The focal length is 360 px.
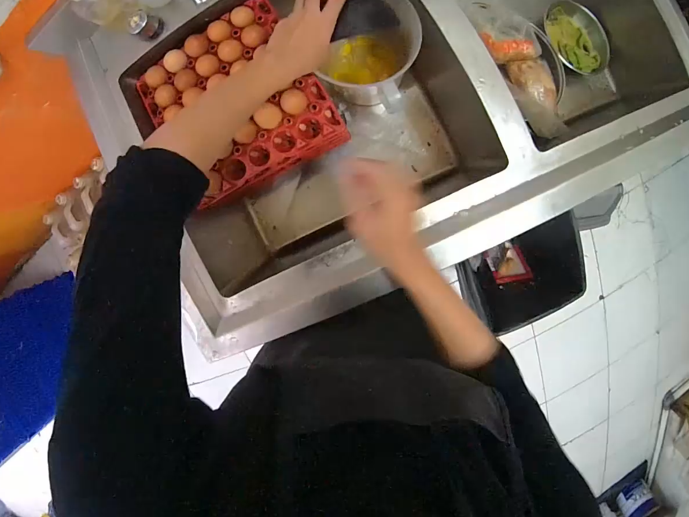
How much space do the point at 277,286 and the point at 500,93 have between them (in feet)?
1.48

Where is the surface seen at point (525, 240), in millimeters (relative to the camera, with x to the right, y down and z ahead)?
(586, -61, 1039)

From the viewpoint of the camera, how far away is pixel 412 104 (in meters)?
0.74

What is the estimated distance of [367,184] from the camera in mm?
803

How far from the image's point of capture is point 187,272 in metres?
0.54

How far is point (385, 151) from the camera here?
2.560 ft

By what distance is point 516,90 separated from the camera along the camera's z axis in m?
0.58

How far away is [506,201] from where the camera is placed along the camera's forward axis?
1.620ft

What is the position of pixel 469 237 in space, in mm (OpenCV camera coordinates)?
(174, -30, 474)

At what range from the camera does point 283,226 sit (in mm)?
807

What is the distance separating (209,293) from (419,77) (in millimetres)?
622

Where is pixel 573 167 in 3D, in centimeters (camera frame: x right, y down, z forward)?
(37.7, -14.8, 47.9)

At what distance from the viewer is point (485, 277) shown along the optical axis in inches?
41.89

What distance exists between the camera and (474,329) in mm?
379
